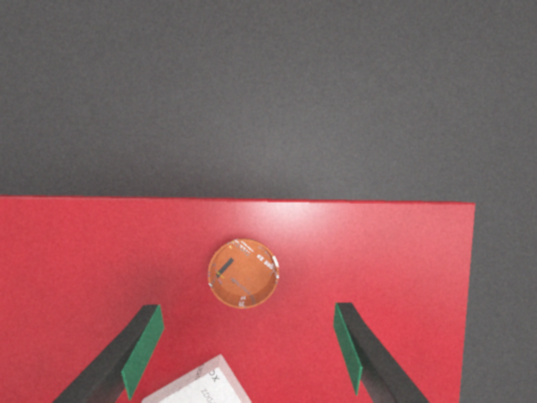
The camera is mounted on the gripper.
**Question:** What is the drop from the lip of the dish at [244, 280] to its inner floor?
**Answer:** around 0.6in

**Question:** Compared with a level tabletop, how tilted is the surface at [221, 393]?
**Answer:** around 0 deg

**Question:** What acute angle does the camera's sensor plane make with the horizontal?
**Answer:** around 6 deg

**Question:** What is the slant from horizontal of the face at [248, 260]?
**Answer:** around 0 deg

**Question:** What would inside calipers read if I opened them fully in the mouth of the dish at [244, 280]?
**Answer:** around 2.5in

